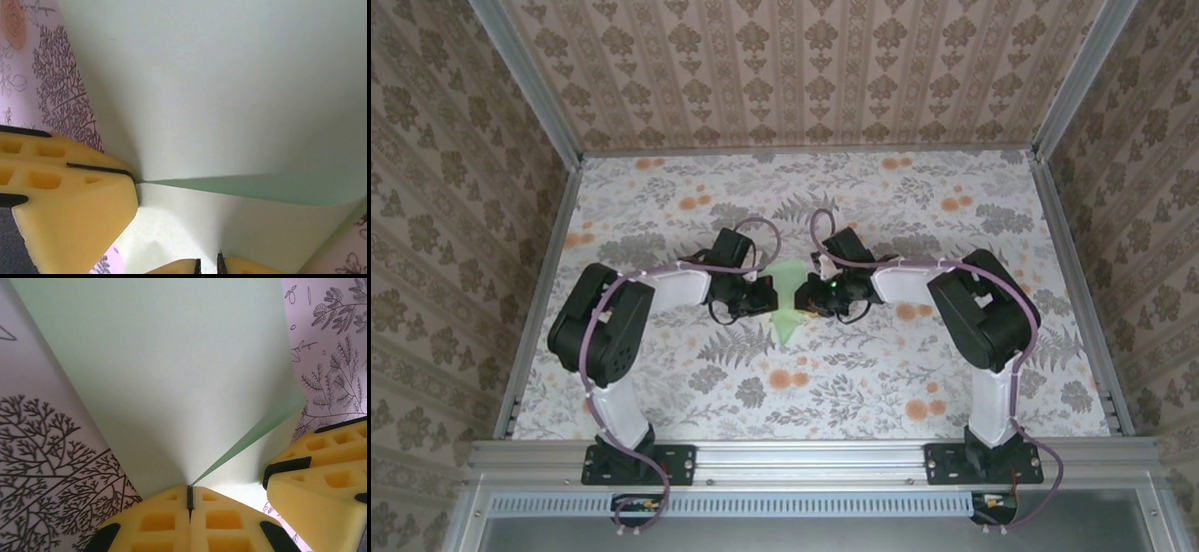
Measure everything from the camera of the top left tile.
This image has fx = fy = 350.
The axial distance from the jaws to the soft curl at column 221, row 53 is 1.5 cm.
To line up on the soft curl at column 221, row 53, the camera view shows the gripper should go up.
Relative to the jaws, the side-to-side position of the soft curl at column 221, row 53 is 0.3 cm to the right.
